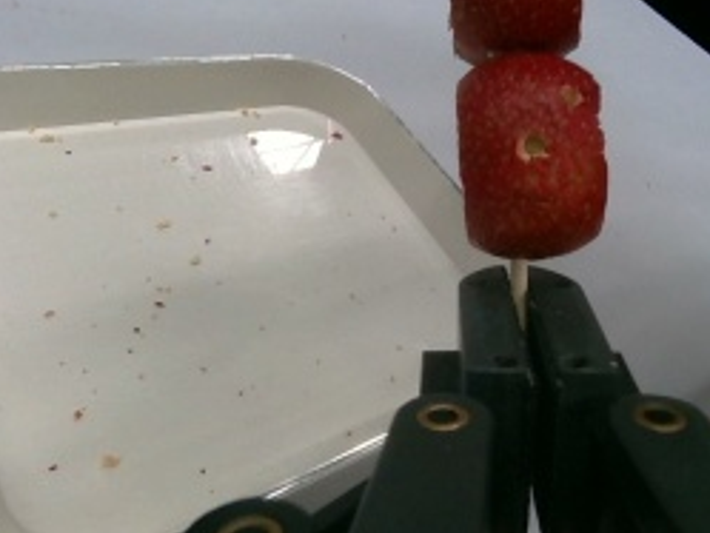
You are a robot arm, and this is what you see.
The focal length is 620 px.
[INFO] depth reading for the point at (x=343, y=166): 22.8 centimeters
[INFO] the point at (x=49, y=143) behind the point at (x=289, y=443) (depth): 5.0 centimeters
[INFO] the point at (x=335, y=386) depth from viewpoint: 16.5 centimeters
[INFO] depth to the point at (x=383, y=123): 23.2 centimeters
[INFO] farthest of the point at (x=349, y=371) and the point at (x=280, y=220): the point at (x=280, y=220)
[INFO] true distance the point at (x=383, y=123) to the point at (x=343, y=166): 2.2 centimeters
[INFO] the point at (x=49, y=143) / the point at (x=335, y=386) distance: 11.5 centimeters
